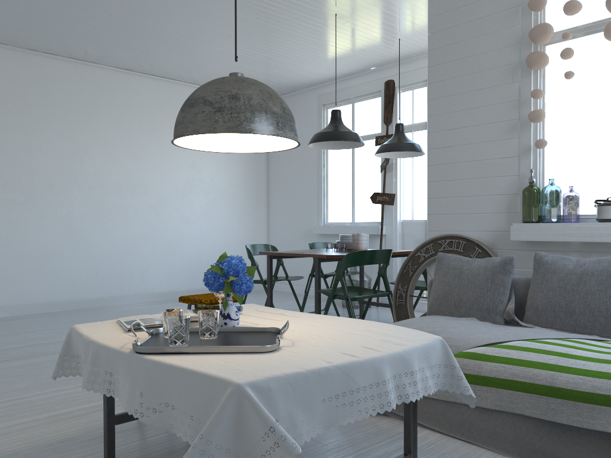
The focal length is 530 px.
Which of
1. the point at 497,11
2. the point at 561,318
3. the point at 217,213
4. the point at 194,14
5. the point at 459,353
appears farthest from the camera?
the point at 217,213

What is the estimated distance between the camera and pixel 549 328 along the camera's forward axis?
3423mm

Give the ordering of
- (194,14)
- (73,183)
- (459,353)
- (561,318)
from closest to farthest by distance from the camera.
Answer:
(459,353), (561,318), (194,14), (73,183)

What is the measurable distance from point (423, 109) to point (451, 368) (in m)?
5.99

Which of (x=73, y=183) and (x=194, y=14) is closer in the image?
(x=194, y=14)

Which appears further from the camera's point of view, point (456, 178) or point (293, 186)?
point (293, 186)

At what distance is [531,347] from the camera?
2905 millimetres

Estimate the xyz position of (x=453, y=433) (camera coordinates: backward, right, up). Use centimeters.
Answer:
(-298, 83, -110)

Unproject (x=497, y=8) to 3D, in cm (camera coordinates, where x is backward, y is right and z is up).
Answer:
(-430, 156, 187)

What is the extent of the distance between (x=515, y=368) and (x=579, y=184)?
1822mm

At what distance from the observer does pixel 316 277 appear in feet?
17.4

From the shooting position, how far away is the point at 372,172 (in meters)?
8.41

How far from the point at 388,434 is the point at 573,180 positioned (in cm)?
236

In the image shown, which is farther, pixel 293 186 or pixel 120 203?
pixel 293 186

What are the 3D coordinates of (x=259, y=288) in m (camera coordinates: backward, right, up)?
(-10.11, -0.88, -0.95)

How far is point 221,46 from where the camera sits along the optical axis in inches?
284

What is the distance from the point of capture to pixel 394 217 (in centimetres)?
801

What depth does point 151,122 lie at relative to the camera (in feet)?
28.2

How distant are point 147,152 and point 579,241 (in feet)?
22.1

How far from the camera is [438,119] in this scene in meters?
4.72

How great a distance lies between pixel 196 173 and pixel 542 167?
20.7 feet

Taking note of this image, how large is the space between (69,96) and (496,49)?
607cm

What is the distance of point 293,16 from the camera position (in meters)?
6.21
